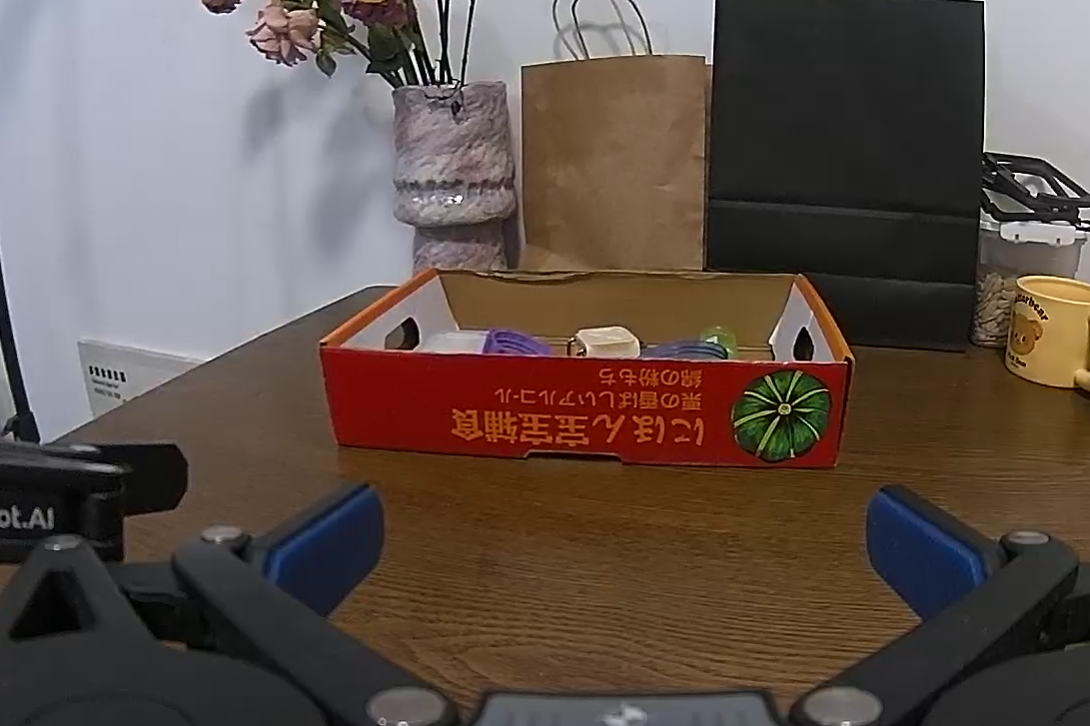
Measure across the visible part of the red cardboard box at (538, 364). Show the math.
True size ≈ 32.8 cm
Edge pixels: (320, 359), (851, 373)
Size in pixels = √((851 - 320)² + (373 - 359)²) = 531 px
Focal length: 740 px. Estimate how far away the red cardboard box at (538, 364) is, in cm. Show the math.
Distance from the camera = focal length × true size / size in pixels = 740 × 32.8 / 531 = 45.7 cm
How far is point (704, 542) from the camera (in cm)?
36.9
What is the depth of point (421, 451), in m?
0.463
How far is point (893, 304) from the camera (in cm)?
66.3
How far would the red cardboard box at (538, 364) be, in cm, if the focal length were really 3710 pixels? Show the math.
Distance from the camera = focal length × true size / size in pixels = 3710 × 32.8 / 531 = 229.2 cm
